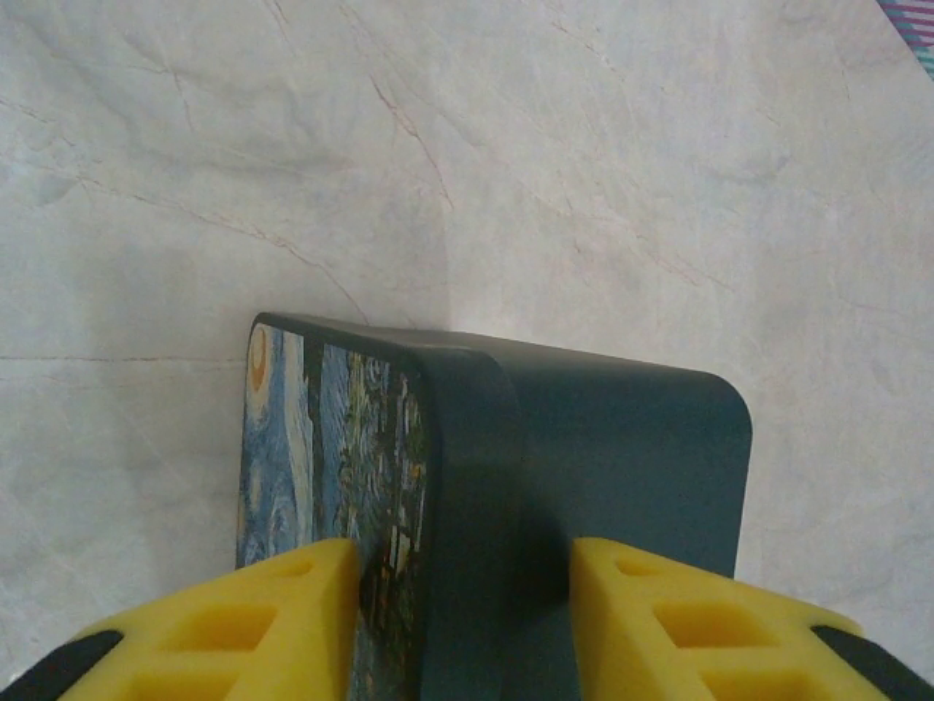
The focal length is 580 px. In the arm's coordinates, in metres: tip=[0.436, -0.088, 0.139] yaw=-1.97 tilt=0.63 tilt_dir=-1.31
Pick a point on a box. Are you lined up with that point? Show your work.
Box: at (613, 440)
Spot straight below the gripper: (463, 569)
Error right in the picture: about 0.024 m
Error up in the picture: about 0.020 m
Picture right, in the arm's axes = (cos(yaw), sin(yaw)) = (cos(-1.97), sin(-1.97)) = (-0.389, -0.921)
Picture up, in the arm's axes = (-sin(yaw), cos(yaw)) = (0.921, -0.389)
Move = error right * picture right + error up * picture up = 0.024 * (-0.389, -0.921) + 0.020 * (0.921, -0.389) = (0.009, -0.030) m
Goal = tip + move = (0.436, -0.088) + (0.009, -0.030) = (0.445, -0.118) m
Distance to move = sqrt(0.009^2 + (-0.030)^2) = 0.031 m
Lined up (within 0.02 m)? 0.031 >= 0.02, so no
